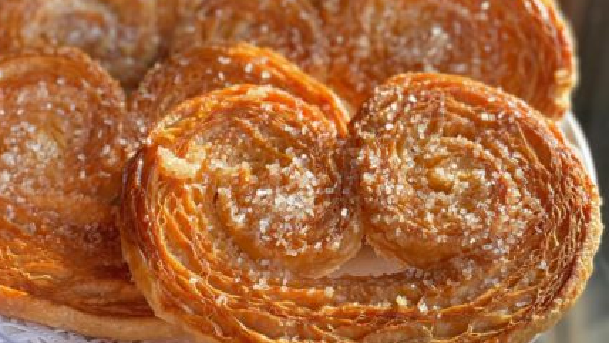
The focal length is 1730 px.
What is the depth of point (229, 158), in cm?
57.3
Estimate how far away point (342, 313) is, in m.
0.541
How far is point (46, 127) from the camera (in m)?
0.603
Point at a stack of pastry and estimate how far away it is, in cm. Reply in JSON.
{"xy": [262, 157], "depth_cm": 57.5}
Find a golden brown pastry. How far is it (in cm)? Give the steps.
Position in the image: (387, 185)
Edges: (123, 228), (596, 232)
Size in pixels = √((596 - 123)² + (232 - 228)²) = 473 px
Physical size ≈ 15.3 cm
Depth = focal length × physical size / size in pixels = 1730 × 15.3 / 473 = 56.0 cm
